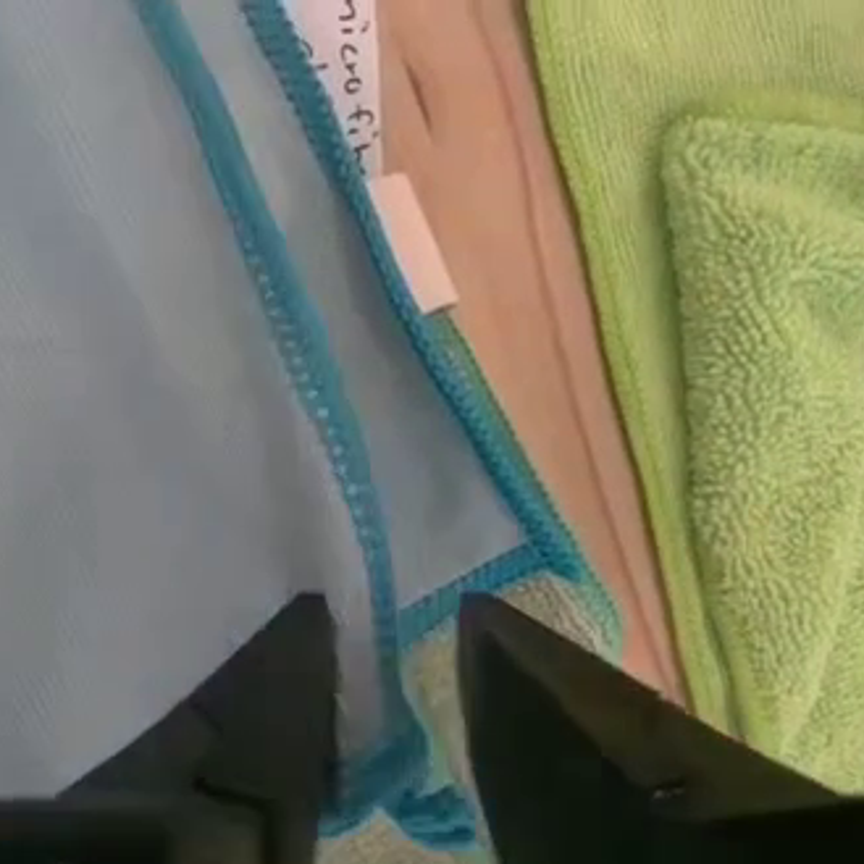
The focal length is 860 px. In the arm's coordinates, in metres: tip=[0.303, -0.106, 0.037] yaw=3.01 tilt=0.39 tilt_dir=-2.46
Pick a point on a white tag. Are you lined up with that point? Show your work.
White tag: pixel (374, 132)
Going straight down, the gripper lands at: (299, 564)
Gap right in the picture ≈ 0.013 m
Gap up in the picture ≈ 0.076 m
Picture right, in the arm's axes = (cos(yaw), sin(yaw)) = (cos(3.01), sin(3.01)) = (-0.991, 0.131)
Picture up, in the arm's axes = (-sin(yaw), cos(yaw)) = (-0.131, -0.991)
Move = gap right × picture right + gap up × picture up = 0.013 × (-0.991, 0.131) + 0.076 × (-0.131, -0.991) = (-0.023, -0.074) m
Target = tip + move = (0.303, -0.106) + (-0.023, -0.074) = (0.280, -0.180) m
Length of the move = √((-0.023)² + (-0.074)²) = 0.077 m
Lined up (within 0.02 m)? 0.077 ≥ 0.02, so no
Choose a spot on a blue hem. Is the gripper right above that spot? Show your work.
Blue hem: pixel (355, 497)
Going straight down, the gripper lands at: (299, 564)
Gap right in the picture ≈ 0.009 m
Gap up in the picture ≈ 0.012 m
Picture right, in the arm's axes = (cos(yaw), sin(yaw)) = (cos(3.01), sin(3.01)) = (-0.991, 0.131)
Picture up, in the arm's axes = (-sin(yaw), cos(yaw)) = (-0.131, -0.991)
Move = gap right × picture right + gap up × picture up = 0.009 × (-0.991, 0.131) + 0.012 × (-0.131, -0.991) = (-0.010, -0.011) m
Target = tip + move = (0.303, -0.106) + (-0.010, -0.011) = (0.293, -0.117) m
Length of the move = √((-0.010)² + (-0.011)²) = 0.015 m
Lined up (within 0.02 m)? 0.015 < 0.02, so yes
